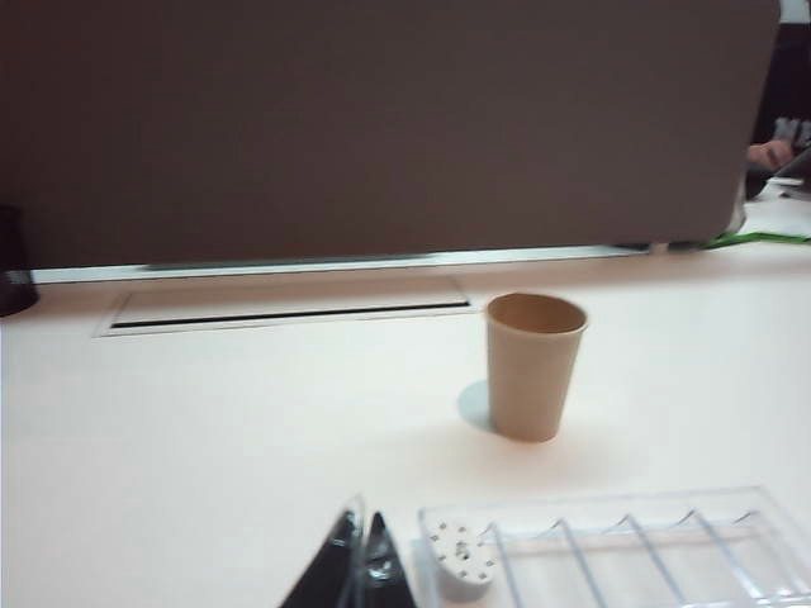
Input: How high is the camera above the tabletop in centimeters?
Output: 25.6 centimetres
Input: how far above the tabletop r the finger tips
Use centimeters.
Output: 18.3 centimetres
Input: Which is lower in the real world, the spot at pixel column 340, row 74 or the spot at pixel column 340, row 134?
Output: The spot at pixel column 340, row 134
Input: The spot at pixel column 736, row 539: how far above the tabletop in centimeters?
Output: 0.0 centimetres
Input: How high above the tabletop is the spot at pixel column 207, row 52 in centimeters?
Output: 25.5 centimetres
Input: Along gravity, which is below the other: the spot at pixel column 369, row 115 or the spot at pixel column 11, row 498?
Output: The spot at pixel column 11, row 498
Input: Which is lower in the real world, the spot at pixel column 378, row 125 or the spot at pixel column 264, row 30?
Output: The spot at pixel column 378, row 125
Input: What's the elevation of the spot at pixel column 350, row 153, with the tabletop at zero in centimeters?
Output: 15.0 centimetres
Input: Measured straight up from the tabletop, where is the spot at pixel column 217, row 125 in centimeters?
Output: 18.2 centimetres
